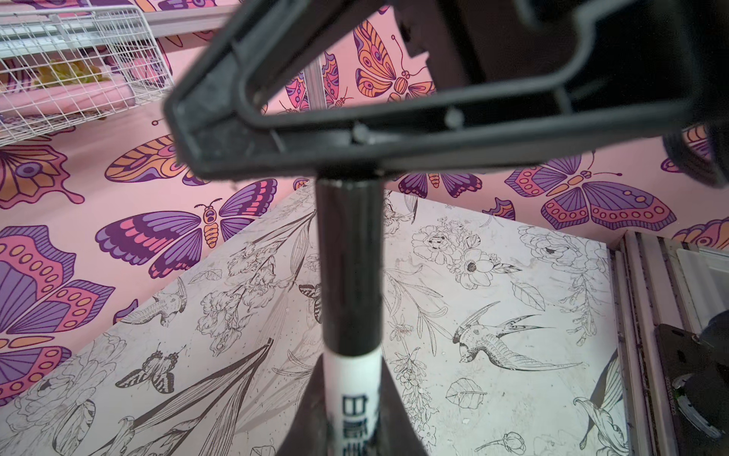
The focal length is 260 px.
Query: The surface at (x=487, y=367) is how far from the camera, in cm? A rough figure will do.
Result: 34 centimetres
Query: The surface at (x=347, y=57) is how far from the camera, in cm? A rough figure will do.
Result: 63 centimetres
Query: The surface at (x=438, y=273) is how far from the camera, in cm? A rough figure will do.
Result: 47 centimetres
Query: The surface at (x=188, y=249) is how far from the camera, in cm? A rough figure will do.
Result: 55 centimetres
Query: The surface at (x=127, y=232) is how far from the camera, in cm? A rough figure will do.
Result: 46 centimetres
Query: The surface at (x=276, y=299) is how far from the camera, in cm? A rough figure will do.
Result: 47 centimetres
